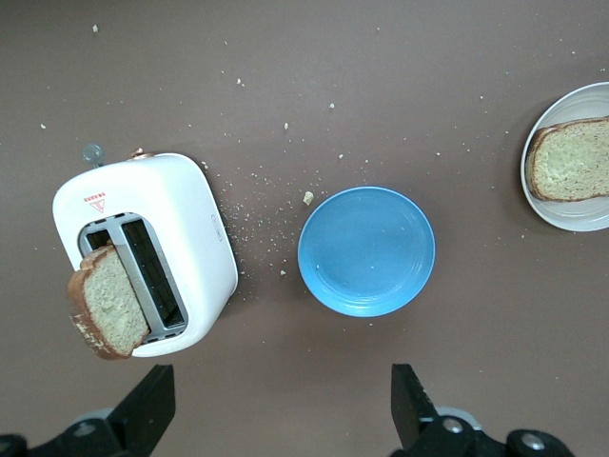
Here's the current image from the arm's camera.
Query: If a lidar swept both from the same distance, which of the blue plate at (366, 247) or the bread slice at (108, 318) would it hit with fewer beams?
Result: the bread slice
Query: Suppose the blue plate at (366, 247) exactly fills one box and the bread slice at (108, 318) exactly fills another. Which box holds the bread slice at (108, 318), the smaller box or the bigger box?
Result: the smaller box
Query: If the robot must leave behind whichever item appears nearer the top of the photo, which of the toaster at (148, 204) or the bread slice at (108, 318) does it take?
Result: the bread slice
